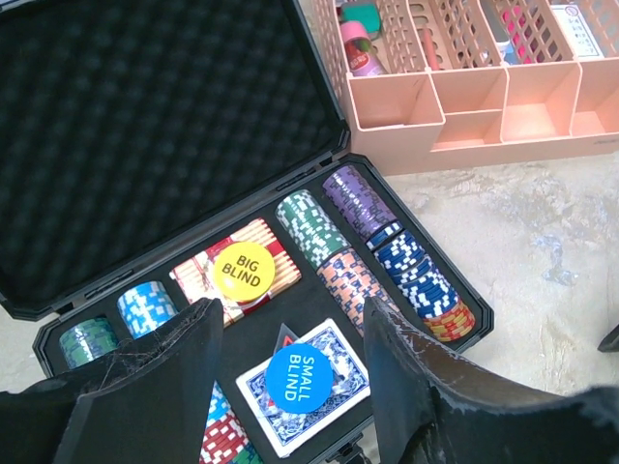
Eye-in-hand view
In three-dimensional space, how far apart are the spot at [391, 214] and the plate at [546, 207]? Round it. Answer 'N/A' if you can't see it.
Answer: N/A
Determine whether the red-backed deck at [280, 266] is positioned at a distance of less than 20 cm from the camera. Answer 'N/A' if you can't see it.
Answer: no
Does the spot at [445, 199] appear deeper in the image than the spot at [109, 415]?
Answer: yes
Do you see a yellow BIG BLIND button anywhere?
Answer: yes
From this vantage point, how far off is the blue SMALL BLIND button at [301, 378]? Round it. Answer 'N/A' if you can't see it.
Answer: 30 cm
